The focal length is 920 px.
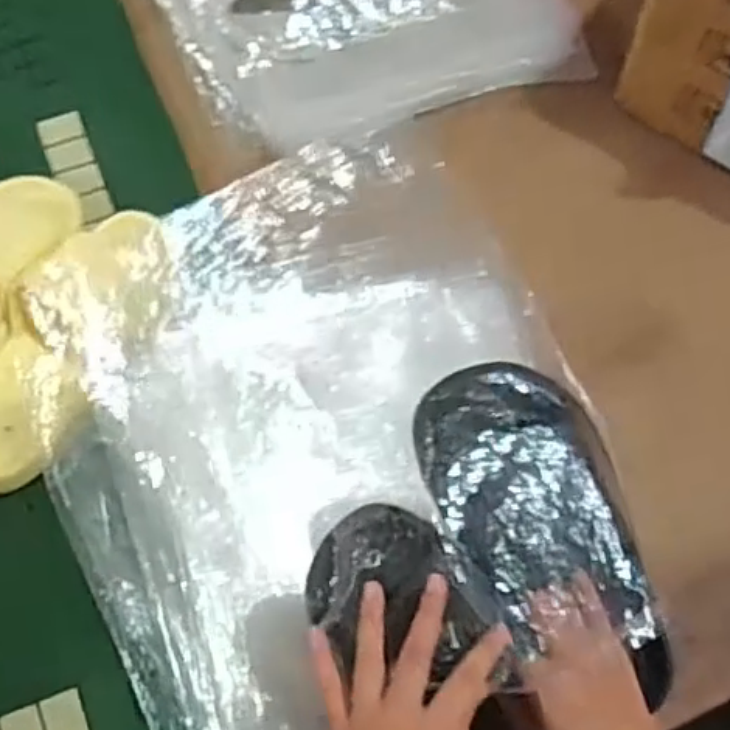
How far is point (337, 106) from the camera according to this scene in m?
0.889

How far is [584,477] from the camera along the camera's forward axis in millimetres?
532

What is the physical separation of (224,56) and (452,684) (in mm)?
632

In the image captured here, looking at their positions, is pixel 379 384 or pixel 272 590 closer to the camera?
pixel 272 590

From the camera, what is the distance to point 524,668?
506mm

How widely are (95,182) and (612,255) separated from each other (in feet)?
1.741

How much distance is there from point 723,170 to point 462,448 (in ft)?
1.586

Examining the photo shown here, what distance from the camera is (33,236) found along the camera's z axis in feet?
2.583

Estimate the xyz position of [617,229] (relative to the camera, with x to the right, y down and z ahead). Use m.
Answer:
(0.266, -0.137, 0.987)

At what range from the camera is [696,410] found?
3.167 ft

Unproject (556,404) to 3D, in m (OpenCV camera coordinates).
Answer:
(0.116, 0.026, 0.555)

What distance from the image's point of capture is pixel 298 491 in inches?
27.78

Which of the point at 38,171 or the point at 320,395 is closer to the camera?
the point at 320,395

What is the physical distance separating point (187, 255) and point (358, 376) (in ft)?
0.685

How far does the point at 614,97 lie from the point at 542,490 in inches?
19.69

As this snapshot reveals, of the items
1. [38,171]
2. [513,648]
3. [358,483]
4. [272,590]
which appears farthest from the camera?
[38,171]

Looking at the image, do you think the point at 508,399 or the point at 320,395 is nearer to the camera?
the point at 508,399

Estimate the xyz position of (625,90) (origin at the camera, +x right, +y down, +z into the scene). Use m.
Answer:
(0.237, -0.243, 0.869)

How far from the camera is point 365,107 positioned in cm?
88.2

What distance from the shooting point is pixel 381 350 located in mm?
771

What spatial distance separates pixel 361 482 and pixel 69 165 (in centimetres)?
39.3

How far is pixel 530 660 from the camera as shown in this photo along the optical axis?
507 mm

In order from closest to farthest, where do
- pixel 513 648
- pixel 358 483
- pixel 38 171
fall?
pixel 513 648 → pixel 358 483 → pixel 38 171
